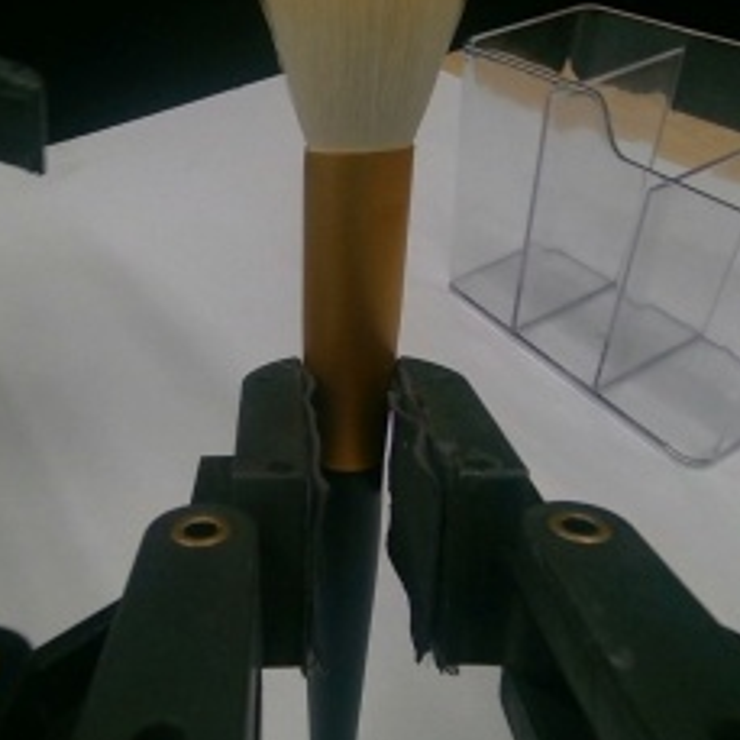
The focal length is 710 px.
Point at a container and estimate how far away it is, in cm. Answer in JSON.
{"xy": [686, 282], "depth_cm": 19.6}
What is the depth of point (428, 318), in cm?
28.9
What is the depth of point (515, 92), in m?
0.226
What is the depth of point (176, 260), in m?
0.332
